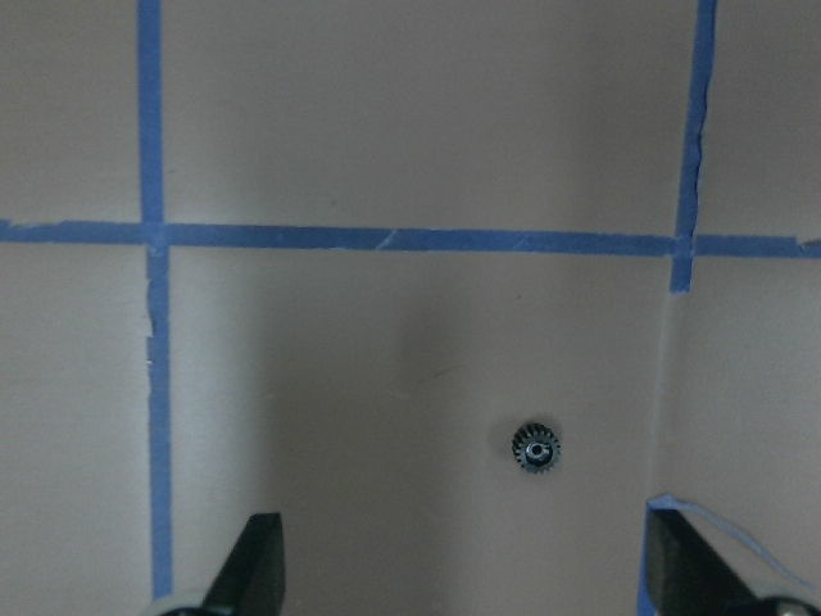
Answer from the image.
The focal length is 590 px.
With respect to the gripper, is the small black toothed bearing gear located on the left or on the right?
Right

How far ahead of the fingertips, in the direction they point, is the small black toothed bearing gear (m)? Roughly is fine.
0.12 m

